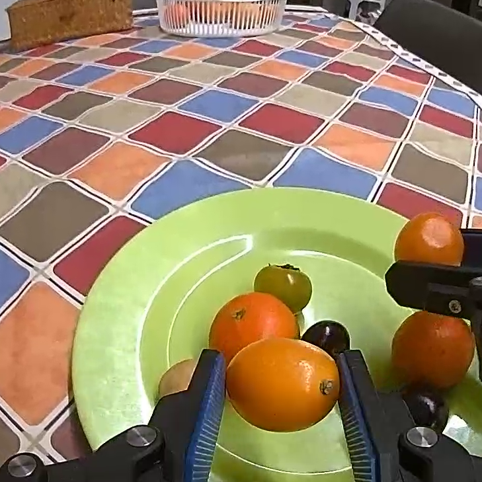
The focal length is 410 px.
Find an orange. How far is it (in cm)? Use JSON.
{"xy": [283, 385], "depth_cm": 10.6}
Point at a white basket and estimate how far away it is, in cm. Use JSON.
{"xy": [224, 15], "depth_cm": 60.7}
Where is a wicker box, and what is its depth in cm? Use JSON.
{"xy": [92, 9], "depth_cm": 61.0}
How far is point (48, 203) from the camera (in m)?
0.270
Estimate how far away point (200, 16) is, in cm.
59.7
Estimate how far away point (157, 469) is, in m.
0.074
